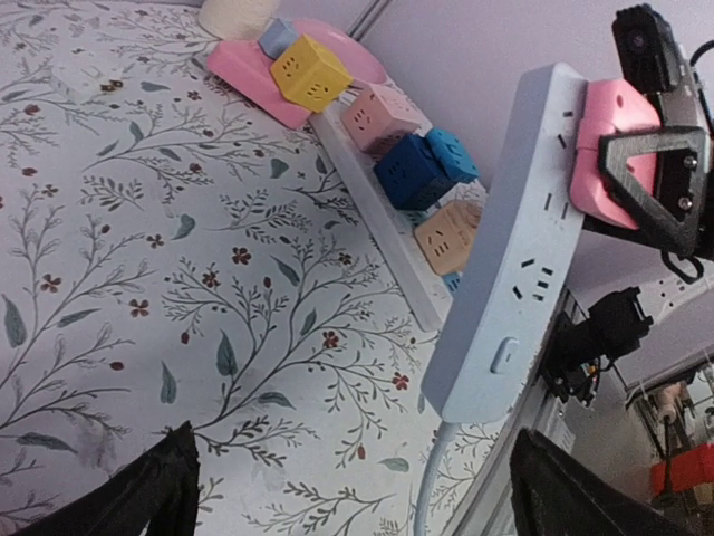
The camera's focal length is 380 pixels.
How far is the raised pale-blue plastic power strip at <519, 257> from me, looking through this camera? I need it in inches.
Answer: 5.9 in.
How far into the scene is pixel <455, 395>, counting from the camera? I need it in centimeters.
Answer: 15.8 cm.
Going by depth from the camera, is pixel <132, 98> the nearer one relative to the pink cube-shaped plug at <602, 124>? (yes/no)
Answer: No.
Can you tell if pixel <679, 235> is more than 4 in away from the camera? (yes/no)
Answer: Yes.
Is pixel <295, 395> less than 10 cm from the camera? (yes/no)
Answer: No.
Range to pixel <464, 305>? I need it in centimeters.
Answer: 16.1 cm.
